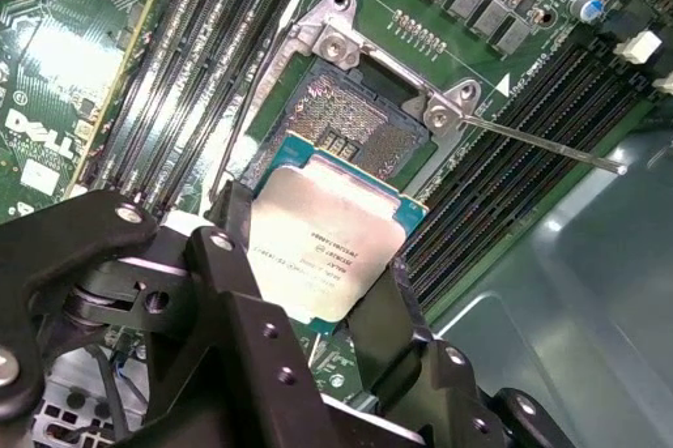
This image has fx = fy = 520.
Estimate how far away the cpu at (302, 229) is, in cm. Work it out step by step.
Real span ≈ 4.5 cm
Opposite edges: (253, 201), (381, 274)
Span in pixels = √((381 - 253)² + (274 - 201)²) = 147 px
Depth = focal length × real span / span in pixels = 520 × 4.5 / 147 = 15.9 cm
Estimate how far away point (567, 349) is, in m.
0.180
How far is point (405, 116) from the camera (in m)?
0.189
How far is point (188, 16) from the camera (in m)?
0.172
